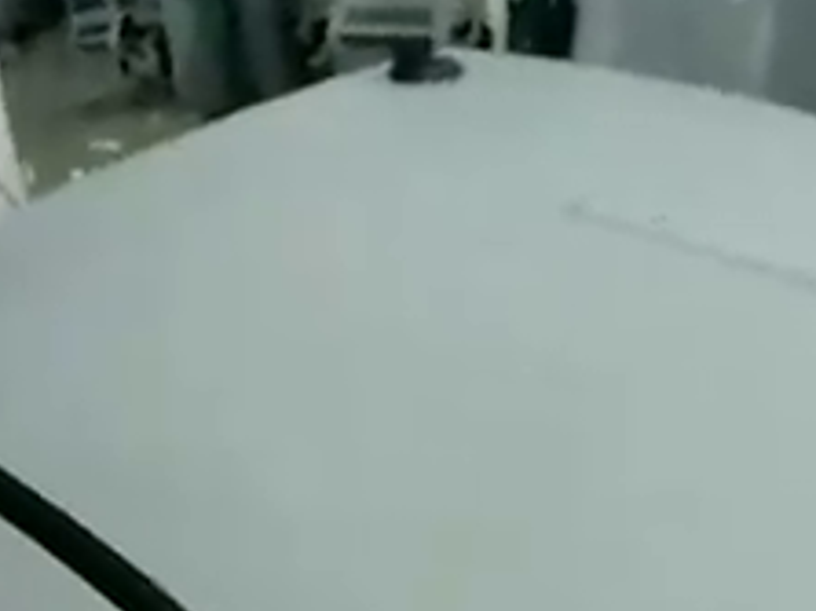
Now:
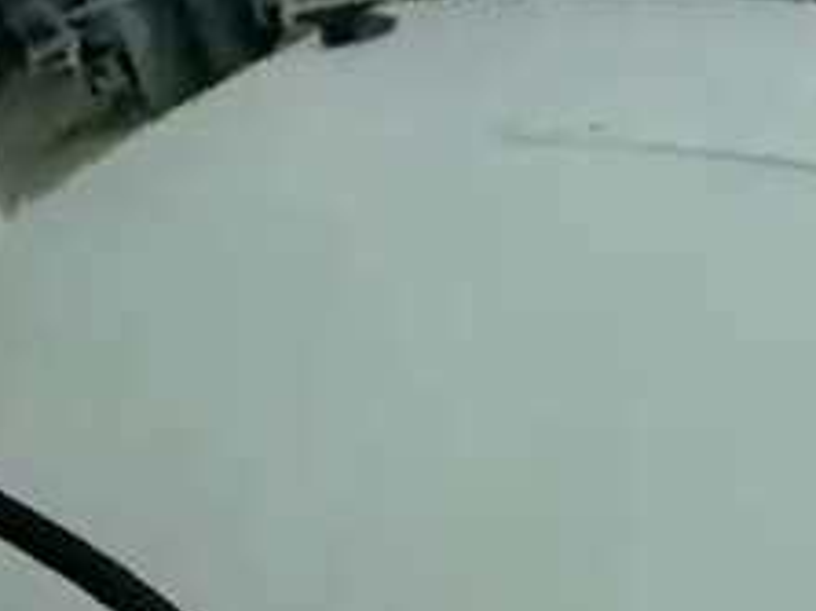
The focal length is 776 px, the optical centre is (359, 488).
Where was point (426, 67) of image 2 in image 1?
[484, 122]
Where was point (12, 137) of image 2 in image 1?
[31, 97]
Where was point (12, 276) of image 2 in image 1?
[53, 250]
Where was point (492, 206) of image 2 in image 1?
[550, 280]
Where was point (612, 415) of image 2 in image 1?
[657, 505]
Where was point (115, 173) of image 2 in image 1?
[167, 166]
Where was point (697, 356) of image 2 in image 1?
[734, 463]
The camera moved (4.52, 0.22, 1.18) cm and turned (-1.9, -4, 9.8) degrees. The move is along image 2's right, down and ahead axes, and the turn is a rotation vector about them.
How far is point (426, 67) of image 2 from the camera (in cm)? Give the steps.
Same point in image 1: (484, 122)
Lens distortion: too large to triangulate
Depth ≈ 68.5 cm
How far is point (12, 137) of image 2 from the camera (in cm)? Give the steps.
Same point in image 1: (31, 97)
Lens distortion: too large to triangulate
Depth ≈ 392.5 cm
